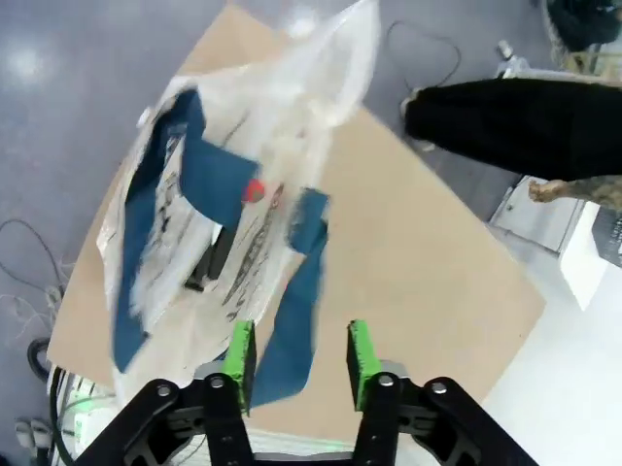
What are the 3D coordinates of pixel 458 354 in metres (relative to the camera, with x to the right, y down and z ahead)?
(0.354, 0.261, 0.813)

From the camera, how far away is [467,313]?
77.7 cm

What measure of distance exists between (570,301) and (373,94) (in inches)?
52.98

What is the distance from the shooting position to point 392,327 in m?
0.69

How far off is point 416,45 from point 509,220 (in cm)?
118.9

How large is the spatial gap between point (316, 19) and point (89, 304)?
1.34 m

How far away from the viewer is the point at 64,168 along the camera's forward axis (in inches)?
41.66

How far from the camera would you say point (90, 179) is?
1.12 meters

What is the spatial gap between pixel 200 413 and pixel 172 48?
1.37 metres

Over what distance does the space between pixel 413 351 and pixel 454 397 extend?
68.3 centimetres

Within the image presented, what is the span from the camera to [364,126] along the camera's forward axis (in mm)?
532

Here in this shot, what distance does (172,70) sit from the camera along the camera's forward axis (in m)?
1.11

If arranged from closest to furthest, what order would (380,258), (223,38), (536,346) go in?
(223,38) < (380,258) < (536,346)

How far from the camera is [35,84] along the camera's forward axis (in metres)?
0.90

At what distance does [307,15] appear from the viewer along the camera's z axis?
3.950 ft

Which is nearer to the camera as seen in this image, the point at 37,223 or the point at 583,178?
the point at 583,178

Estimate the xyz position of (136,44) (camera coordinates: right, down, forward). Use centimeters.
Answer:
(-67.3, -77.1, 102.0)

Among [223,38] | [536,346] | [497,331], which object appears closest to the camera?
[223,38]

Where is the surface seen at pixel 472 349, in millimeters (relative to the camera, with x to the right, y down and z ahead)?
(406, 255, 835)

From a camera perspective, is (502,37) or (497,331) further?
(502,37)

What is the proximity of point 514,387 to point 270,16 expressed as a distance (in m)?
1.90

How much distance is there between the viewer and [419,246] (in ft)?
2.15

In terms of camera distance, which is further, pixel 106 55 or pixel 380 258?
pixel 106 55
